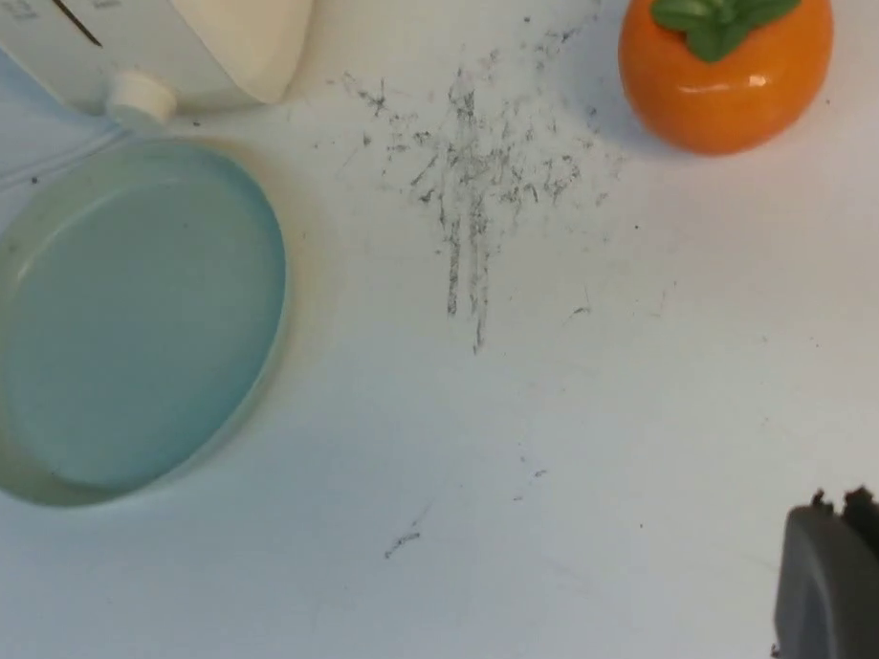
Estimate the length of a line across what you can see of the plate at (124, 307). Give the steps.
Actual size ≈ 18.9 cm
Edge pixels: (46, 503), (196, 145)
Size in the image = √((196 − 46)² + (503 − 145)²) = 388 px
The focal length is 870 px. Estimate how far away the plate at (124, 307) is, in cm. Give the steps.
Depth = focal length × actual size / size in the image = 870 × 18.9 / 388 = 42.4 cm
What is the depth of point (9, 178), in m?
0.506
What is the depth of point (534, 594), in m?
0.327
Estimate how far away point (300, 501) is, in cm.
37.1
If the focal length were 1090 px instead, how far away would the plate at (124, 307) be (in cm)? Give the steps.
Depth = focal length × actual size / size in the image = 1090 × 18.9 / 388 = 53.1 cm
